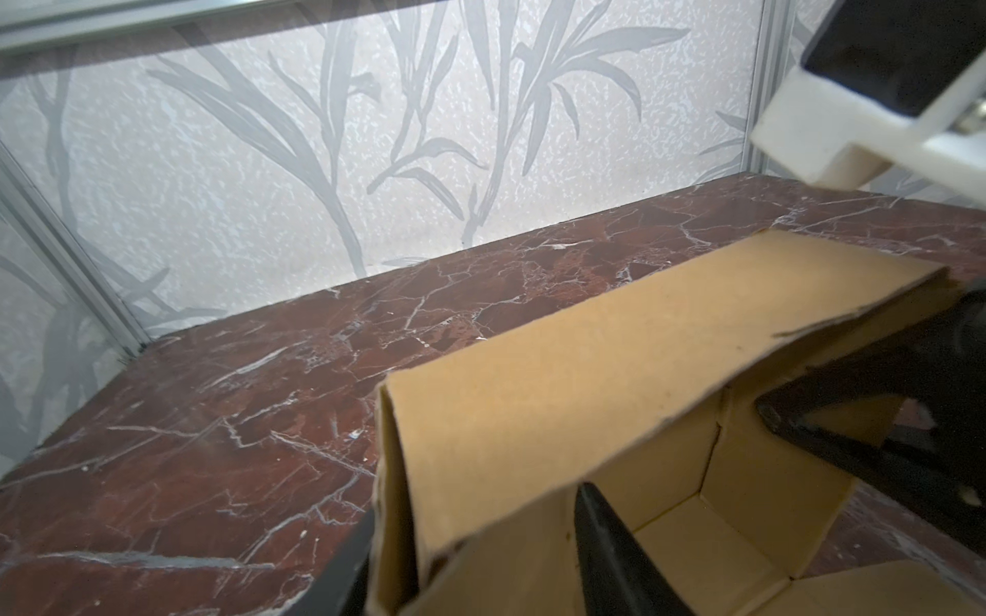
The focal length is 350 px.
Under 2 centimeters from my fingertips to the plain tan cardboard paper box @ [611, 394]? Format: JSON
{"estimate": false}
